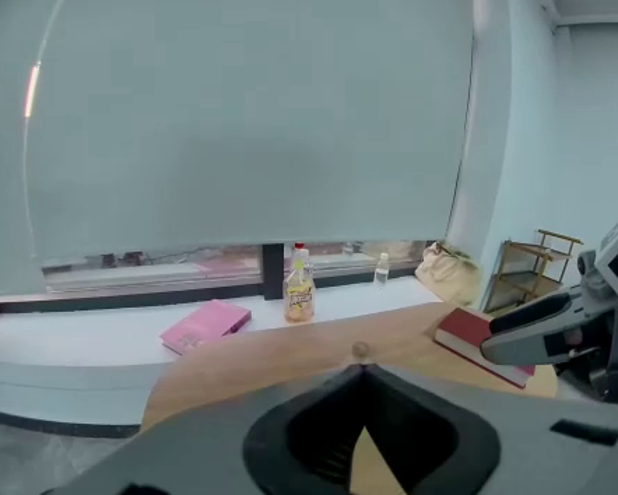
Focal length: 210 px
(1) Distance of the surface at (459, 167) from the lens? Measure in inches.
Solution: roughly 34.5 inches
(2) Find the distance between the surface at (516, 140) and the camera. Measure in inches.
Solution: roughly 26.1 inches
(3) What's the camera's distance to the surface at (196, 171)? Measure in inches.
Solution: roughly 23.1 inches
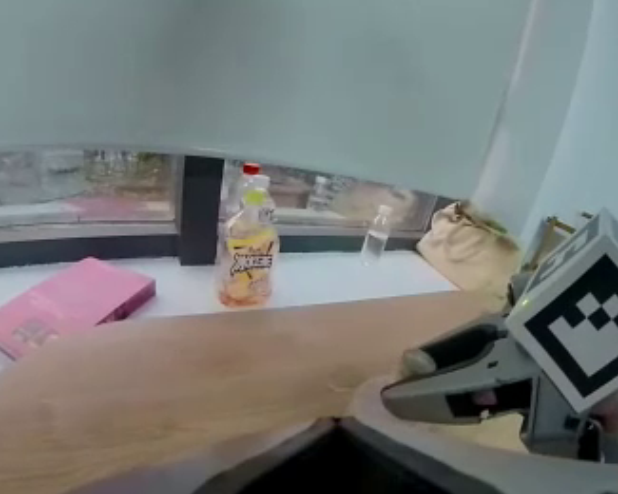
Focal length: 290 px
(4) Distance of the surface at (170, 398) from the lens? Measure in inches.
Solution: roughly 9.8 inches
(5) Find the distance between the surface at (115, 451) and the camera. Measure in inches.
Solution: roughly 7.2 inches
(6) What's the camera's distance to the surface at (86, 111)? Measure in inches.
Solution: roughly 14.3 inches
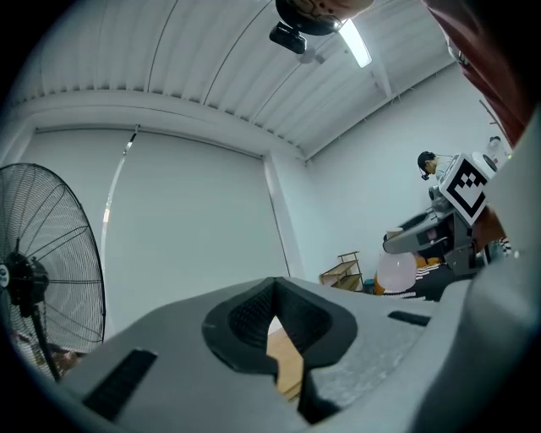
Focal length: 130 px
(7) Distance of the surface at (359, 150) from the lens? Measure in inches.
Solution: roughly 68.2 inches
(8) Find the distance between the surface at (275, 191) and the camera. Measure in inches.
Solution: roughly 67.0 inches
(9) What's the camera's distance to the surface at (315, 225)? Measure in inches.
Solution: roughly 71.2 inches
